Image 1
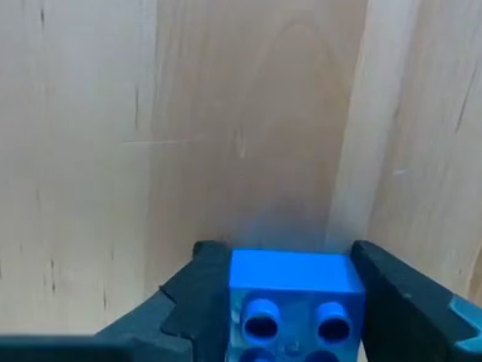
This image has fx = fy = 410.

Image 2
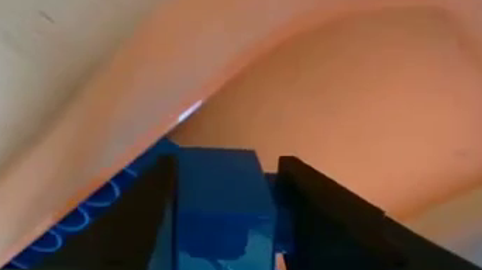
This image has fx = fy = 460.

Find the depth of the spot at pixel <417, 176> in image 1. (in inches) 3.7 inches
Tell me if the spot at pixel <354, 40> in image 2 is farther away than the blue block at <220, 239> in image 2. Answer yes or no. yes
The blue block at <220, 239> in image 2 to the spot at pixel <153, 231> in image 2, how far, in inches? 0.7 inches
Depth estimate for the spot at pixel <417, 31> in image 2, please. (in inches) 5.0 inches
